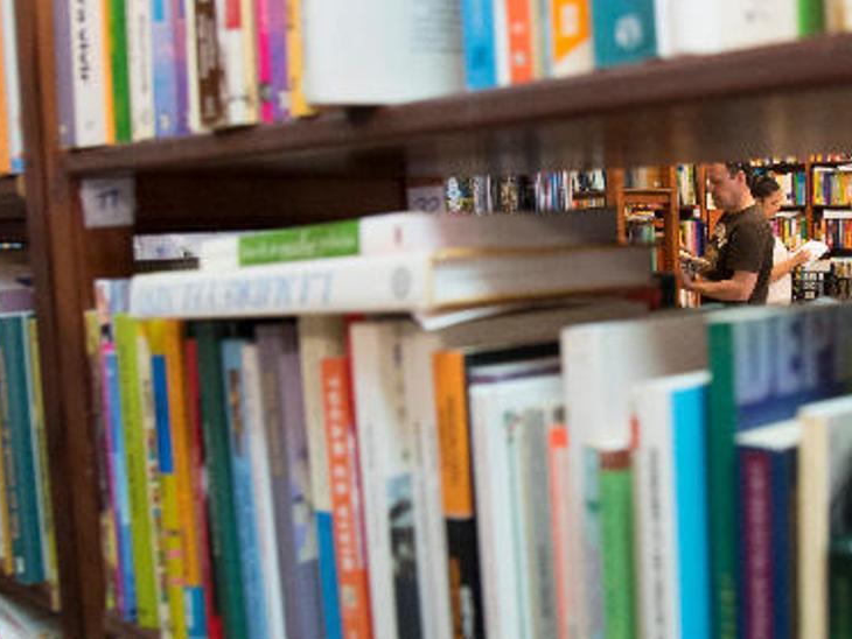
Comparing the green book at [135, 462] and the white book at [390, 282], the one that measures more along its longest axis is the white book.
Of the two, the green book at [135, 462] and the white book at [390, 282], the farther is the green book.
